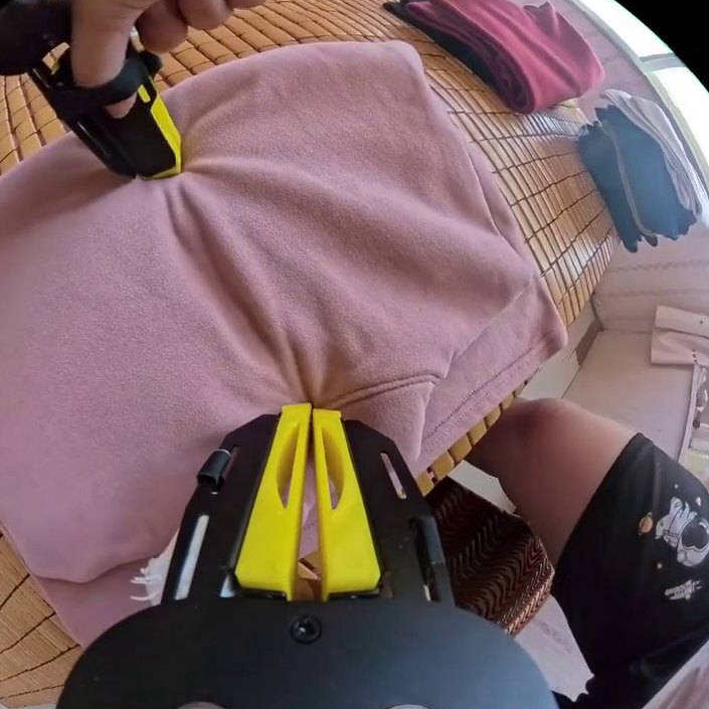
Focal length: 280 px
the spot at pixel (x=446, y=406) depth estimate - 19.6 centimeters
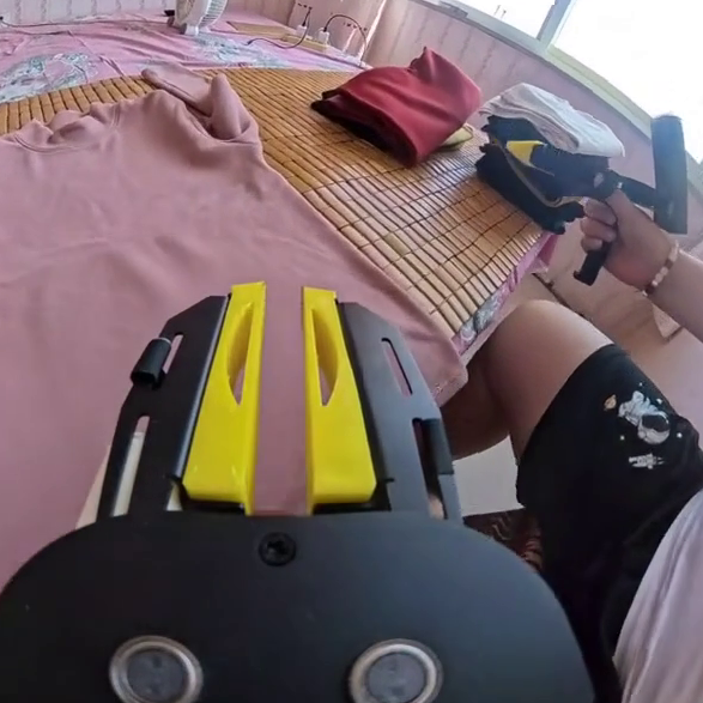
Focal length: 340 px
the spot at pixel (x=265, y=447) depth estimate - 24.2 centimeters
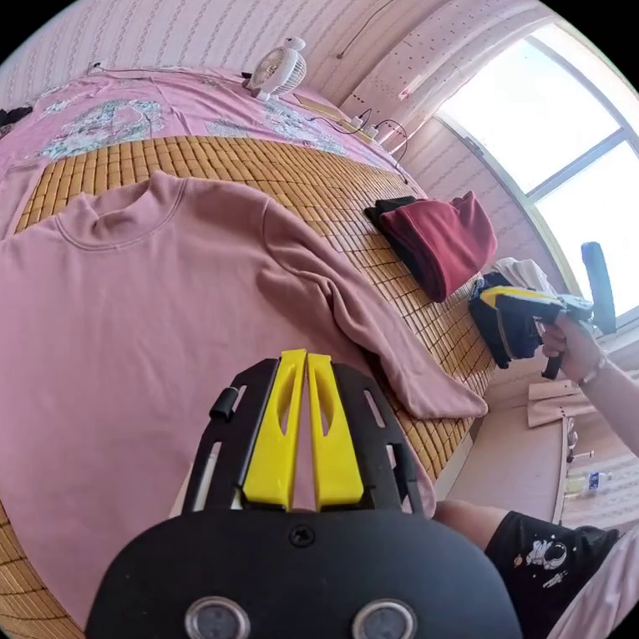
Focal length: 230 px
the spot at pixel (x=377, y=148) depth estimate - 94.8 centimeters
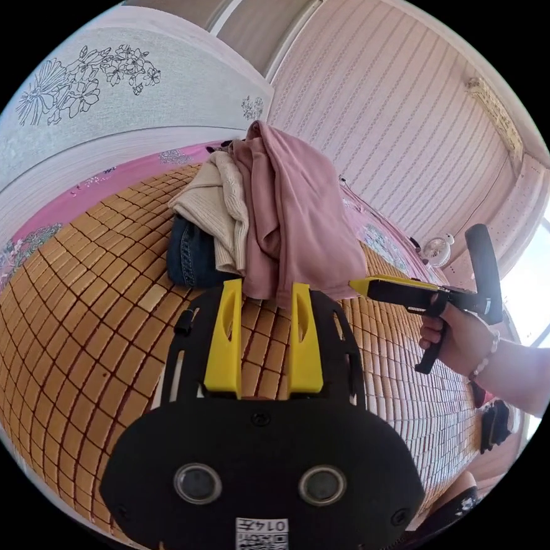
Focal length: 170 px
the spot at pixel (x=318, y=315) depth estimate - 9.2 centimeters
